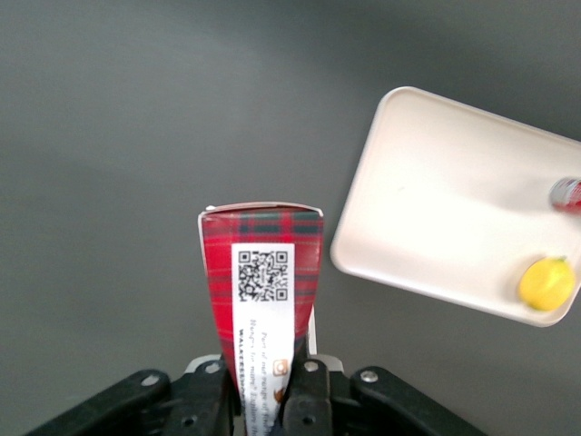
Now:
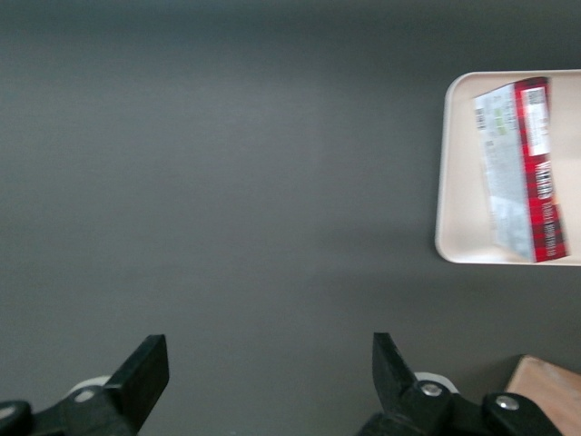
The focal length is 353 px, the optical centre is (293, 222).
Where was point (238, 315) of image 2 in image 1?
[107, 272]
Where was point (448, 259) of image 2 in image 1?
[340, 267]
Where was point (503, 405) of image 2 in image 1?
on the gripper
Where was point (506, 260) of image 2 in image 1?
[392, 281]
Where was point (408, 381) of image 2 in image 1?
on the gripper
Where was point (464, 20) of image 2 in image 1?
[417, 33]
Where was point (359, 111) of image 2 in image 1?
[291, 90]
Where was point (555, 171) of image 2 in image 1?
[457, 208]
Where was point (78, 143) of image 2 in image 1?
out of view
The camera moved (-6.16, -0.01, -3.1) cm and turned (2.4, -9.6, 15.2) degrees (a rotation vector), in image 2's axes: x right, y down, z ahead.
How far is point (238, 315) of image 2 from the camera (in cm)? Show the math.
Match in image 1: (107, 272)
Lens distortion: small
With the camera's turn undone = (107, 272) rotated by (-2.4, 9.6, -15.2) degrees = (195, 320)
Disparity in x = 195 − 238 = -43 px
Pixels from centre = 195 − 293 = -98 px
Depth = (focal length × move right − pixels from centre × move ahead) ÷ disparity = (353 × (-6.16) − (-98) × (-3.1)) ÷ (-43) = (-2174.48 − 303.8) ÷ (-43) = -2478.28 ÷ (-43) = 57.6 cm
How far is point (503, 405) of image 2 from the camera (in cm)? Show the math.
Match in image 1: it moves with the camera, so can't triangulate
Estimated depth ≈ 9.2 cm
